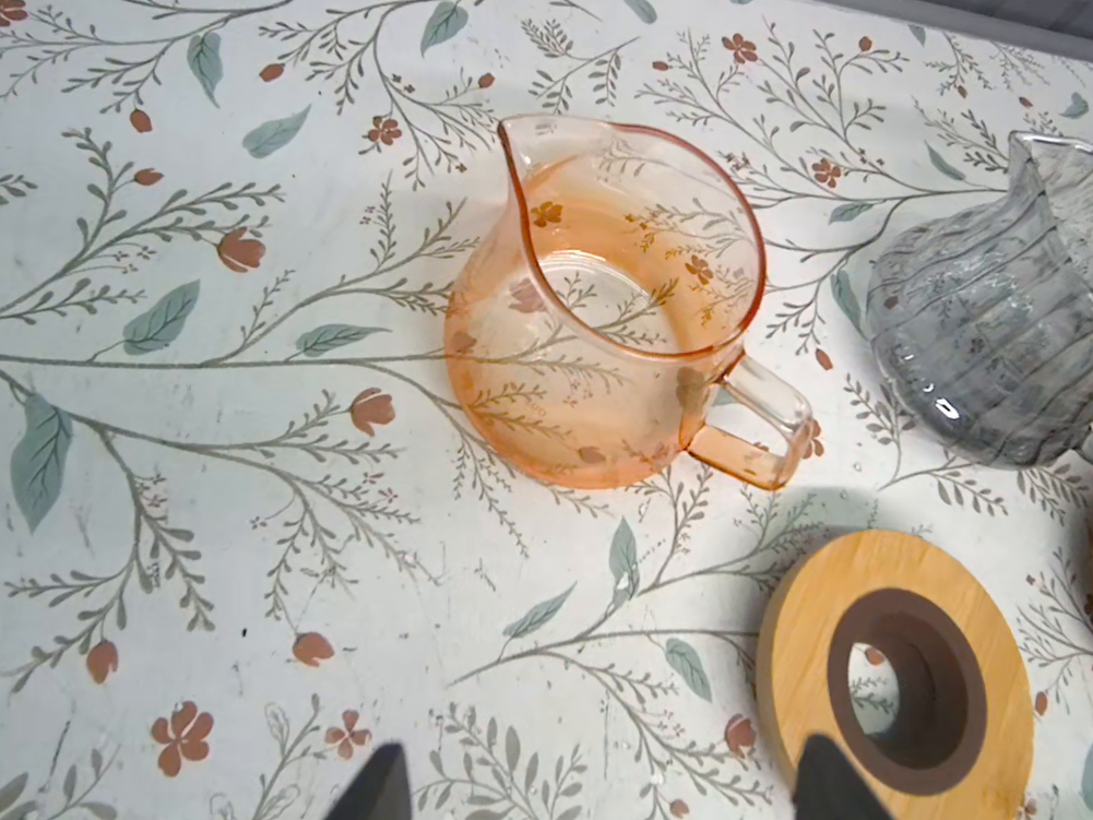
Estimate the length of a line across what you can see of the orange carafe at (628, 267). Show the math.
True size ~ 11.5 cm
Edges: (628, 126), (628, 484)
Size in pixels = 484 - 126 = 358 px
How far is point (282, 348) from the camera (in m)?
0.259
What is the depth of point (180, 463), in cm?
23.7
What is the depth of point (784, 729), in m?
0.233
